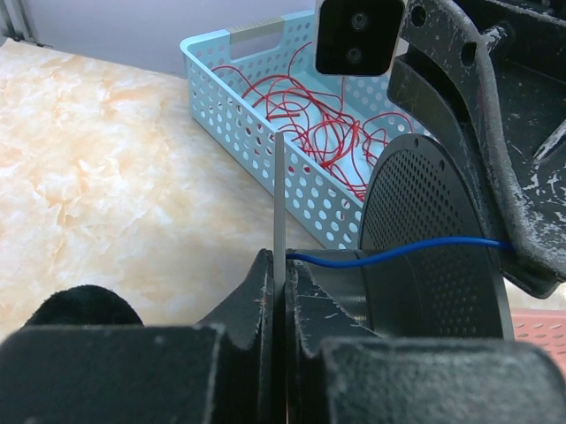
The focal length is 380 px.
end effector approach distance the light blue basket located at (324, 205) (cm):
13
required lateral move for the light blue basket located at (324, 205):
right
